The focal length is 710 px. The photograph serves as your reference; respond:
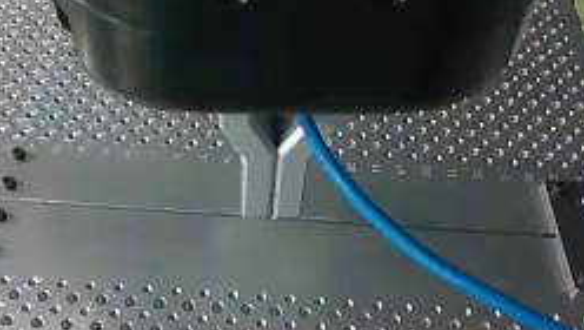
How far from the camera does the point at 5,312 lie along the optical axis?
1.531 ft

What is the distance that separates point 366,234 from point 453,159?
110mm

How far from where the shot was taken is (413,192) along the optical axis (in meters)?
0.571

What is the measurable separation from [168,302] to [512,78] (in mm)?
378

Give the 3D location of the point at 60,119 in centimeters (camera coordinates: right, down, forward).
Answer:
(-19.4, -3.9, 58.5)

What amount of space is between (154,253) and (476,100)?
31.8cm

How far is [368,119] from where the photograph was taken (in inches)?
24.44

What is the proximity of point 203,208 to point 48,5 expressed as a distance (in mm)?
289

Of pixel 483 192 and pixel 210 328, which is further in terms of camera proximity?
pixel 483 192

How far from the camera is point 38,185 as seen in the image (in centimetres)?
53.8

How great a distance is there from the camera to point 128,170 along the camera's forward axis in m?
0.556

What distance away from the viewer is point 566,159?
610 mm

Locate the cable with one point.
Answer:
(420, 255)

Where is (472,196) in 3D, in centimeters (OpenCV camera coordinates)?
(13.9, 2.5, 57.5)

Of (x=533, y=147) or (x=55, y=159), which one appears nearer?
(x=55, y=159)

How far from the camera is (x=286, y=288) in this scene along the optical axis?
19.79 inches

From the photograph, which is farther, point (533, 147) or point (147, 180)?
point (533, 147)

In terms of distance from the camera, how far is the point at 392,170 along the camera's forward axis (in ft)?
1.915
